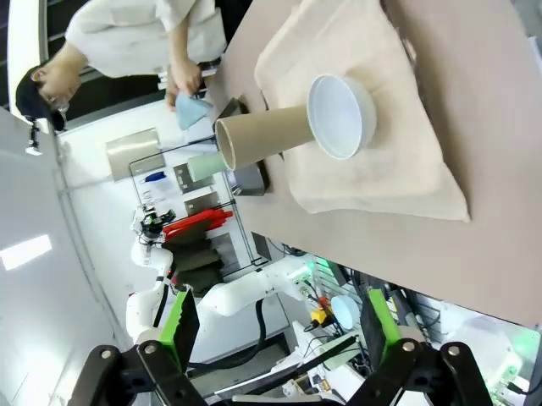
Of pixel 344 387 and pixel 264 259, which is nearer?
pixel 344 387

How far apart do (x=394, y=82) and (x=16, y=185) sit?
340.3 centimetres

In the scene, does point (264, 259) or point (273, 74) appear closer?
point (273, 74)

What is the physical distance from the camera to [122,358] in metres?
0.092

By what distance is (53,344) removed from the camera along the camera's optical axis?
6.919 ft

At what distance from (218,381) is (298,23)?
5.015 meters

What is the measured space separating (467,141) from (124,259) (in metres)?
4.647

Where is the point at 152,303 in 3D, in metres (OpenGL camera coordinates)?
(-0.527, -0.412, -1.244)

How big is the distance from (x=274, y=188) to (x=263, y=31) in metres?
0.403

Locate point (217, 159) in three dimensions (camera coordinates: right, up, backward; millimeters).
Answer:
(-186, 172, -1033)

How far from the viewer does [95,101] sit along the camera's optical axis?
3.872 meters

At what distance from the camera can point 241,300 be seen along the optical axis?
1.062 meters

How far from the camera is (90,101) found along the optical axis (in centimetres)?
384.4

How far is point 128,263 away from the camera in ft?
13.766

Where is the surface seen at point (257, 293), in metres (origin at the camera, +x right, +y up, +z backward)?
(-0.051, -0.303, -1.092)

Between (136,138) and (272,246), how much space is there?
8.260ft

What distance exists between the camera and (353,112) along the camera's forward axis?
1.314 feet

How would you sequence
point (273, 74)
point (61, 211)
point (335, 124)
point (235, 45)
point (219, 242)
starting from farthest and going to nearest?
point (219, 242) → point (61, 211) → point (235, 45) → point (273, 74) → point (335, 124)

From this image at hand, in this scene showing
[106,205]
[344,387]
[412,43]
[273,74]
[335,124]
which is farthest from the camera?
[106,205]

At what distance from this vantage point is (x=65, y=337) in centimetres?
240.6

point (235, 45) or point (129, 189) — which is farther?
point (129, 189)

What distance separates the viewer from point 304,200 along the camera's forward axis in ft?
2.062

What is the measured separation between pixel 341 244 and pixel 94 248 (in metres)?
4.421
